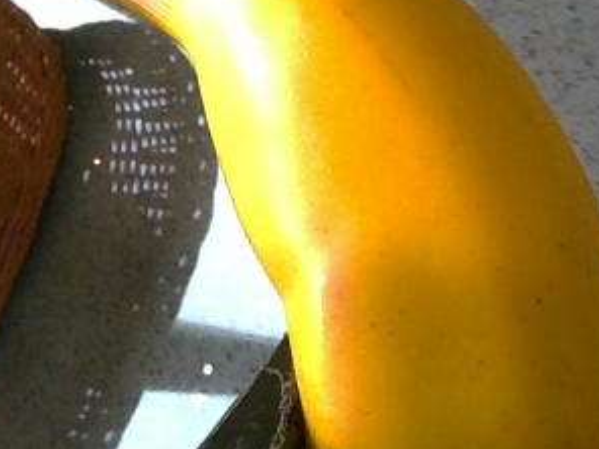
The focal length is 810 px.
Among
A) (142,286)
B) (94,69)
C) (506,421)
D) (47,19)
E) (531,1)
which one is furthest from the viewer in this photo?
(47,19)

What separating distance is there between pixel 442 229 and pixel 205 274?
277mm

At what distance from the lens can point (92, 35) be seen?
1.421ft

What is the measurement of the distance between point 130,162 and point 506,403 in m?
0.338

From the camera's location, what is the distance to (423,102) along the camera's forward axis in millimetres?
76

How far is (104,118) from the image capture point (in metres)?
0.410

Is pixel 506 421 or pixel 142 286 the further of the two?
pixel 142 286

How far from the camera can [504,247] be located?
0.234 ft

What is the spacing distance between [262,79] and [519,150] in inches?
1.08

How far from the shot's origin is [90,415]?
1.192 ft

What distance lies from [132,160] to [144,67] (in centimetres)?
4.9

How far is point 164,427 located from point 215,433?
0.268 m

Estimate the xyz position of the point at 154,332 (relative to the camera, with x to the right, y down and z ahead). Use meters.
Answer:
(-0.060, 0.045, 0.353)

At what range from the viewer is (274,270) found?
8.4 cm

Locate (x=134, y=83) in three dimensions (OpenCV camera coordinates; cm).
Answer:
(-8.0, -6.9, 40.3)

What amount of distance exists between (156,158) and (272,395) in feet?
0.998

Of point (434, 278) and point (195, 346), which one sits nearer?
point (434, 278)

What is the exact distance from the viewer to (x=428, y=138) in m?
0.075

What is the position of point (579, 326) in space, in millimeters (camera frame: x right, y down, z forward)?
(26, 9, 72)

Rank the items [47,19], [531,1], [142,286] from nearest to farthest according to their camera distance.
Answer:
[531,1]
[142,286]
[47,19]

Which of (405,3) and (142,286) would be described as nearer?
(405,3)

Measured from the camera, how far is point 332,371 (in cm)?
7.6

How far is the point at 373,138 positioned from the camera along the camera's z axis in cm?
7.6
